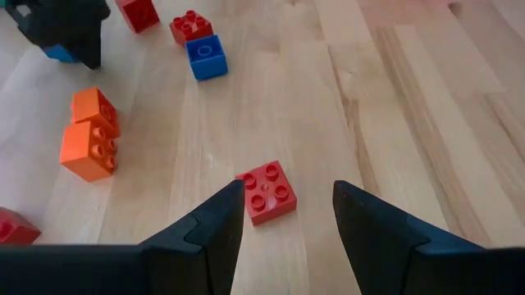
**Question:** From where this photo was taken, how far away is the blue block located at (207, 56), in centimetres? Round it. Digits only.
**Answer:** 24

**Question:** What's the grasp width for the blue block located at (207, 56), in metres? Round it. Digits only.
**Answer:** 0.03

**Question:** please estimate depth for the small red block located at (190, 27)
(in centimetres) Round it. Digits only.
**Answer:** 26

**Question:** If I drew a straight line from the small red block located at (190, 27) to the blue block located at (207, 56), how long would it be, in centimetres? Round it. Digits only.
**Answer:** 5

